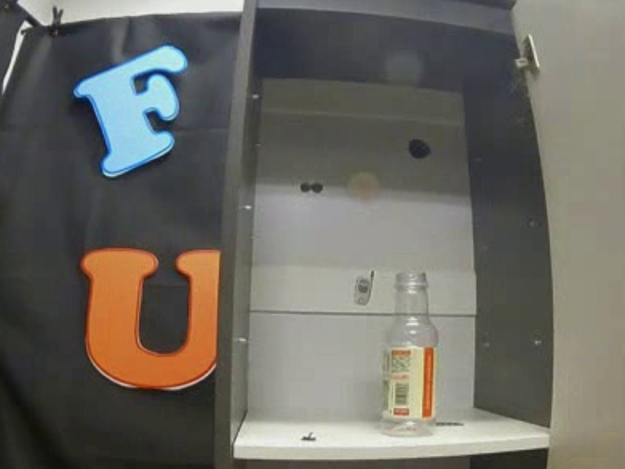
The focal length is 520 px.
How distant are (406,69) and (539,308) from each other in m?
0.432

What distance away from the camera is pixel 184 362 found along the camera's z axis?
0.869 metres

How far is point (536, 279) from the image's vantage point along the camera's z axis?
567mm

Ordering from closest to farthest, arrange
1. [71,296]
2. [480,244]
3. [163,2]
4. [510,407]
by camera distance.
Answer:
[510,407] < [480,244] < [71,296] < [163,2]

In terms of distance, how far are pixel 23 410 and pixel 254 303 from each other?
1.854 ft

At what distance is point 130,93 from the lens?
3.331 feet

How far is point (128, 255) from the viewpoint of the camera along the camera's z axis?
92.1cm

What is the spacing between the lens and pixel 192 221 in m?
0.948

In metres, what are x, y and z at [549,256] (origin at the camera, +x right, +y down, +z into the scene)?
(0.269, 0.023, 0.537)

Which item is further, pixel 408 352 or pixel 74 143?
pixel 74 143

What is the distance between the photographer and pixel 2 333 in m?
0.854

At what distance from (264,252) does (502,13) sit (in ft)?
1.645

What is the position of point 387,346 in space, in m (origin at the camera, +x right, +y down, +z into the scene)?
(0.082, 0.136, 0.535)

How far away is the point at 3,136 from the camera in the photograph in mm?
965

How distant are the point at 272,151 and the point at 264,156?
15mm

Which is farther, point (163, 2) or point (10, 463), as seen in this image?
point (163, 2)

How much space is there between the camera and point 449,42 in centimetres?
61.8
